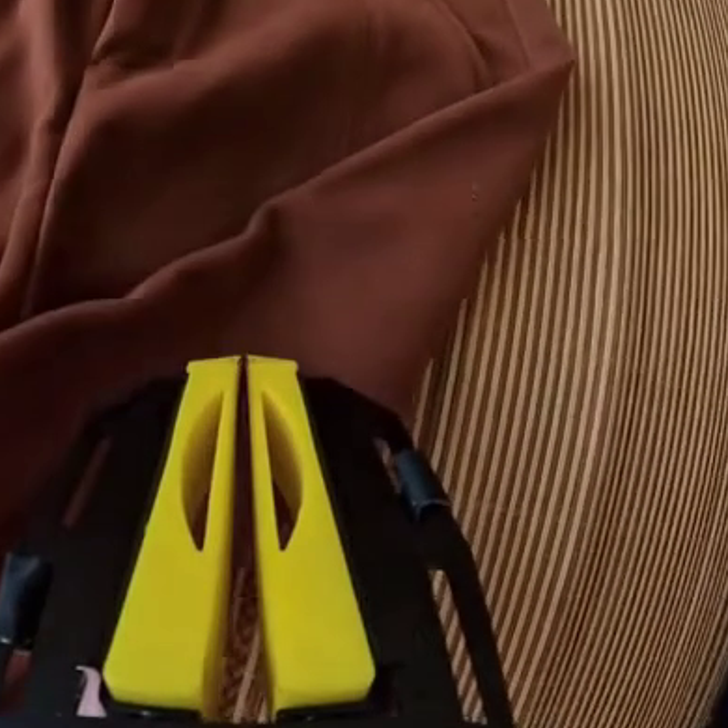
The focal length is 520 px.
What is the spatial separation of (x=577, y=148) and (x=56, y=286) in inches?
11.96

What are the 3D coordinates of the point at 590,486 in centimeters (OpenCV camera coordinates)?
(12.8, 6.5, 27.7)

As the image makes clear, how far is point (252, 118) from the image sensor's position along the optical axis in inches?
9.16

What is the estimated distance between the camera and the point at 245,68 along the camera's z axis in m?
0.226

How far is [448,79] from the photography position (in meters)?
0.262

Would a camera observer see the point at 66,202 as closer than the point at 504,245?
Yes

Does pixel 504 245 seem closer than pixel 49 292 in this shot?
No

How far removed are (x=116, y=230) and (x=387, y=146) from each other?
0.429ft

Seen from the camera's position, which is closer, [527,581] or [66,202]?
[66,202]

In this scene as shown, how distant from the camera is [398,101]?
25.7 cm

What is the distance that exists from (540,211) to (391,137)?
10.6 cm

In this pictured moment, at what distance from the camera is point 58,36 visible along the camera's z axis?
0.202m

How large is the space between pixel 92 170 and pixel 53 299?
0.198 ft

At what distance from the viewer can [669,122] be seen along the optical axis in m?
0.331

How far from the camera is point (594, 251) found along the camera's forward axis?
0.298 metres

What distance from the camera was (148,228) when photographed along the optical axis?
214mm

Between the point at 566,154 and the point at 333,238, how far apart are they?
0.173m

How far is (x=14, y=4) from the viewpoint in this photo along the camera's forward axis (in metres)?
0.203

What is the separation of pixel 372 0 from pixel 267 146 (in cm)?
10.8

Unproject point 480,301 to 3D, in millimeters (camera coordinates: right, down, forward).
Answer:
(63, -33, 280)

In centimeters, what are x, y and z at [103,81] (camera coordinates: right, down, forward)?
(-11.5, -13.6, 20.3)
